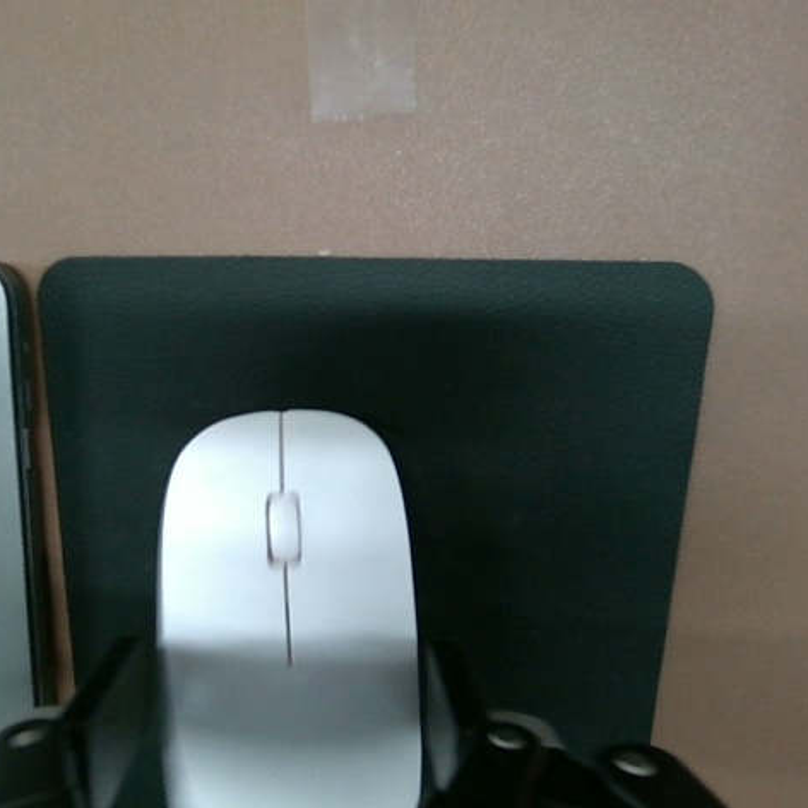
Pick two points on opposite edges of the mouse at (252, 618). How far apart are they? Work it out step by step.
Real span ≈ 5.4 cm
Edges: (159, 622), (415, 612)
Apparent span = √((415 − 159)² + (622 − 612)²) = 256 px
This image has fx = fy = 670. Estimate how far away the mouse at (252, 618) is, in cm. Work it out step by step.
Distance from the camera = focal length × real span / apparent span = 670 × 5.4 / 256 = 14.1 cm
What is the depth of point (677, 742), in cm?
18.1
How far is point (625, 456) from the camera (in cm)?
16.2
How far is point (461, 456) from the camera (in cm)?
16.7
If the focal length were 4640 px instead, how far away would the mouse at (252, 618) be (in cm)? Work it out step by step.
Distance from the camera = focal length × real span / apparent span = 4640 × 5.4 / 256 = 97.9 cm
